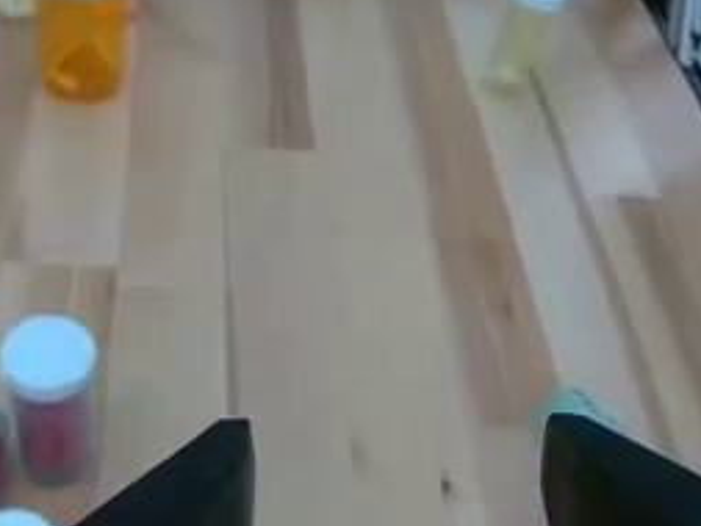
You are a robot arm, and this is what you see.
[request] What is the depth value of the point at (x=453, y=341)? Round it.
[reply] 37 cm
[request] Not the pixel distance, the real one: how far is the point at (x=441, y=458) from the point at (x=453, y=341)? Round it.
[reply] 6 cm
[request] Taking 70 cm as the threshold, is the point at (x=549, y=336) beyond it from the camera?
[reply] nope
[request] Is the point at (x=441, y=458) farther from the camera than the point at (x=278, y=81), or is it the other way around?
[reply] the point at (x=278, y=81)
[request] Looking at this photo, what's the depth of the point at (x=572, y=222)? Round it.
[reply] 43 cm
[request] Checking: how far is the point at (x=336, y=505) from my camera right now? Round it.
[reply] 31 cm
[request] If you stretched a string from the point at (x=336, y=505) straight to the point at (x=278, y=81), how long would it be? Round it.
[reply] 24 cm
